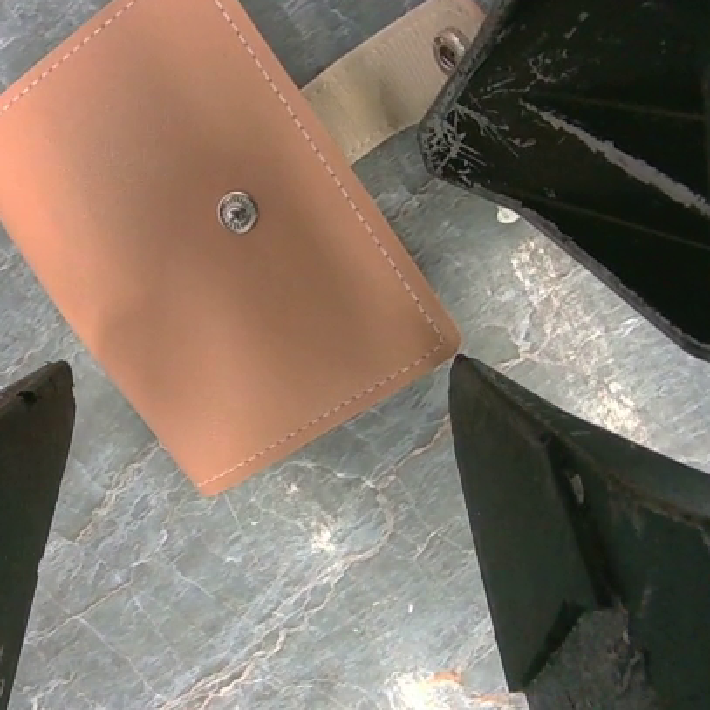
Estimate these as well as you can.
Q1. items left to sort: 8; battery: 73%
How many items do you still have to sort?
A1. 8 items

Q2. 2 inches of clearance, enough for the pinkish-tan card holder near [206, 239]?
A2. no

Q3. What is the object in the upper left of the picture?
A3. It's a tan, leather-like holder with stitched edges and a metal snap.

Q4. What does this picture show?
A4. It shows a stitched tan holder with a snap lying on a grey veined surface, with dark, worn gripper parts around it.

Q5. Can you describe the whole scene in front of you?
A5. A tan, leather-like holder with pale stitching and a metal snap lies on a grey, stone-patterned surface with light veins. A beige strap with a metal eyelet or snap sticks out beside it. Dark, scuffed gripper parts come in from the left and right edges.

